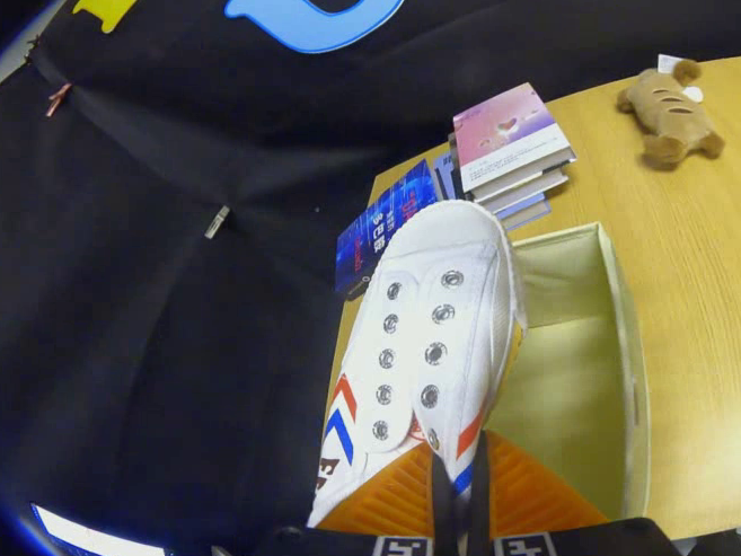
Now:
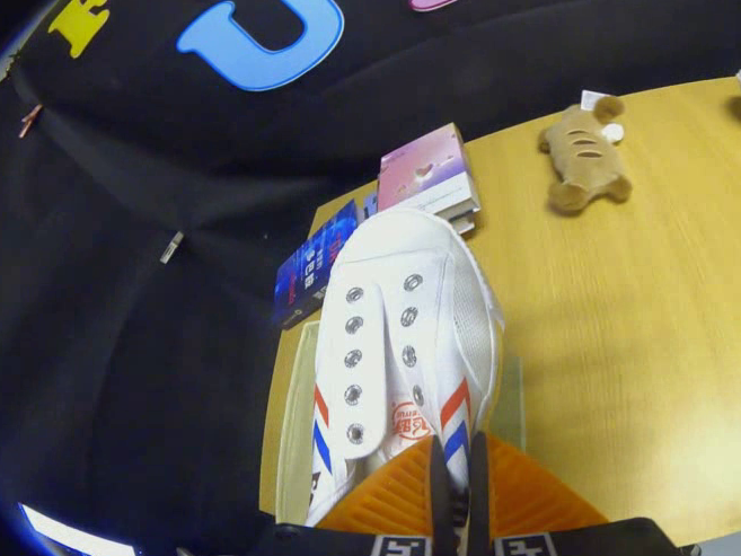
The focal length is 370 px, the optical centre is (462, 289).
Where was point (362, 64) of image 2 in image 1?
[427, 26]
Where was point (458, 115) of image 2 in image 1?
[531, 78]
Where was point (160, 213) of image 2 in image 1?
[204, 187]
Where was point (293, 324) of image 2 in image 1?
[358, 294]
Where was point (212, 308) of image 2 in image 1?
[261, 286]
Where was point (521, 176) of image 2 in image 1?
[607, 133]
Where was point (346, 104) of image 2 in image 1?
[411, 66]
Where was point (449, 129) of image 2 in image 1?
[526, 87]
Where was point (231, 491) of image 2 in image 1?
[276, 484]
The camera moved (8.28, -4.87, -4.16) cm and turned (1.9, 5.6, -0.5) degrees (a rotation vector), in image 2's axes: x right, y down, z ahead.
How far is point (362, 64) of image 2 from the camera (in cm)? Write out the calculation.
Match in image 1: (427, 26)
Lens distortion: too large to triangulate
Depth ≈ 56.6 cm
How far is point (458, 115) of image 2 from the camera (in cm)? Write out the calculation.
Match in image 1: (531, 78)
Lens distortion: too large to triangulate
Depth ≈ 69.7 cm
